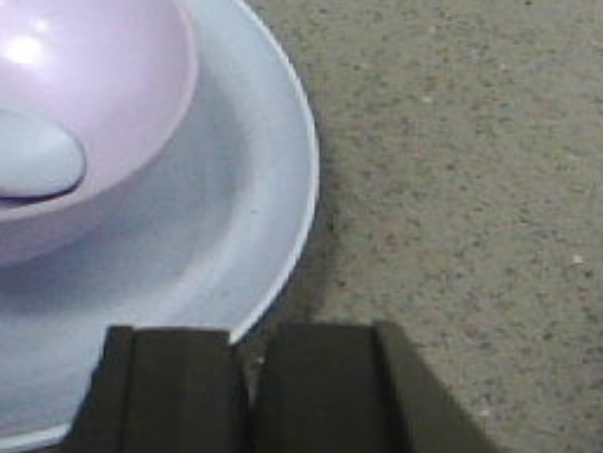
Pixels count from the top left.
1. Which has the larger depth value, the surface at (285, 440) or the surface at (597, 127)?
surface at (597, 127)
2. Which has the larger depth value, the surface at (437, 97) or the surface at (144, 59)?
surface at (437, 97)
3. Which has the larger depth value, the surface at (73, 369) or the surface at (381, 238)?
surface at (381, 238)
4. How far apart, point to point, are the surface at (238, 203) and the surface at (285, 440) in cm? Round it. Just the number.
27
